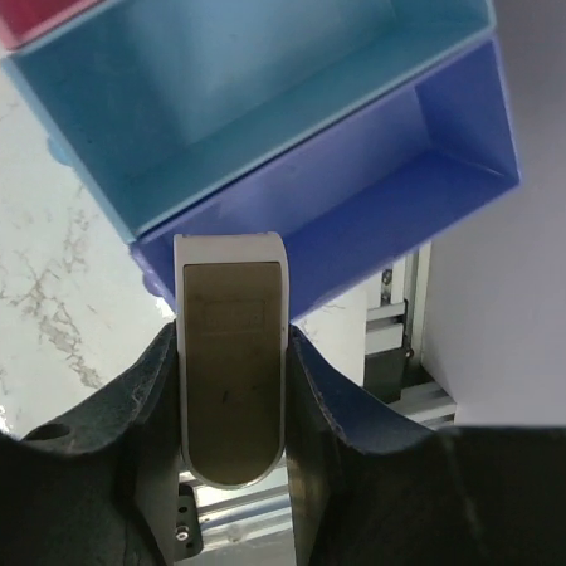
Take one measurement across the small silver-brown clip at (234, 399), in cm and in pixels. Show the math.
Actual span ≈ 6.5 cm
Edges: (230, 235), (237, 488)
Span in pixels = √((237 - 230)² + (488 - 235)²) = 253 px
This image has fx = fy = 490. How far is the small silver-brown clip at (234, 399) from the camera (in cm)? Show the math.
Distance = focal length × actual span / span in pixels = 490 × 6.5 / 253 = 12.6 cm
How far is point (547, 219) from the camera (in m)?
0.262
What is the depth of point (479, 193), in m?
0.233
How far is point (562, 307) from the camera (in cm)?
26.4
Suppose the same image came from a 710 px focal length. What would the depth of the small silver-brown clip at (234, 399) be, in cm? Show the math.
Distance = focal length × actual span / span in pixels = 710 × 6.5 / 253 = 18.2 cm
